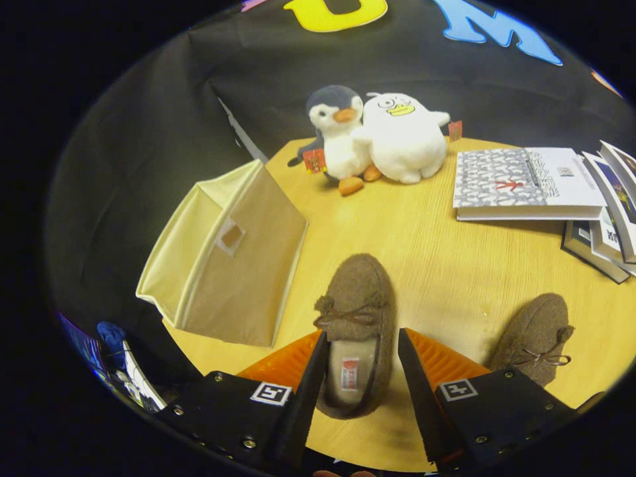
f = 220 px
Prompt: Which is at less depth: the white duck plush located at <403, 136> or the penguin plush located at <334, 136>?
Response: The white duck plush

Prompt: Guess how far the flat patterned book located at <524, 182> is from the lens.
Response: About 20.1 centimeters

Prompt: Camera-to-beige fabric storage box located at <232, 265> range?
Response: About 24.4 centimeters

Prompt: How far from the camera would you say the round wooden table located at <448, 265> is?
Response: About 25.3 centimeters

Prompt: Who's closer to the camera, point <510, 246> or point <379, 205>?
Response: Point <510, 246>

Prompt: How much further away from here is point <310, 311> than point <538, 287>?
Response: About 14.7 centimeters

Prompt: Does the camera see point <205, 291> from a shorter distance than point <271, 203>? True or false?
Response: True

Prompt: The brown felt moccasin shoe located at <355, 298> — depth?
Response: About 21.7 centimeters

